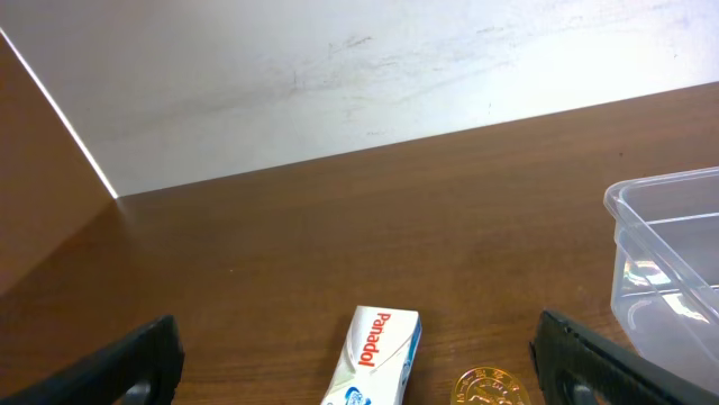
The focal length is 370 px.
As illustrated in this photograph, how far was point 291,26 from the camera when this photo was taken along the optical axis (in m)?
0.537

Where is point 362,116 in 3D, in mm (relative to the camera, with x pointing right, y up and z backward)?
(2, 143, -604)

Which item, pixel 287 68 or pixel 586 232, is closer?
pixel 586 232

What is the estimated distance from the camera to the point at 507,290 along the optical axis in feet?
1.002

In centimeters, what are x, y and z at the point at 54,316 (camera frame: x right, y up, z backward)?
(-35.4, -13.1, -41.6)

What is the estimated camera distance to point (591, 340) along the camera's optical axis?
0.075 metres

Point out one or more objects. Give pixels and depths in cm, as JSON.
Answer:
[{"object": "box", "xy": [374, 359], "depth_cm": 24.2}, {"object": "jar", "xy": [490, 387], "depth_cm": 19.0}]

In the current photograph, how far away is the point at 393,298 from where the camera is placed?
1.069ft

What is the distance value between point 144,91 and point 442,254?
55.0 centimetres

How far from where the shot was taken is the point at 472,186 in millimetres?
456

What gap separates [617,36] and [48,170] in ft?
2.935

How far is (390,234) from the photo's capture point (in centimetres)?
40.9

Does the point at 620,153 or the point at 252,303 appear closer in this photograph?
the point at 252,303

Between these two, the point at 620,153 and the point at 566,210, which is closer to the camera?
the point at 566,210

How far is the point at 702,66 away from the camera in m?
0.539

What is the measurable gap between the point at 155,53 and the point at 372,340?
56.0 centimetres

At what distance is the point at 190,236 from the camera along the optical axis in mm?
506

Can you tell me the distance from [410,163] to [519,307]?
0.299 metres
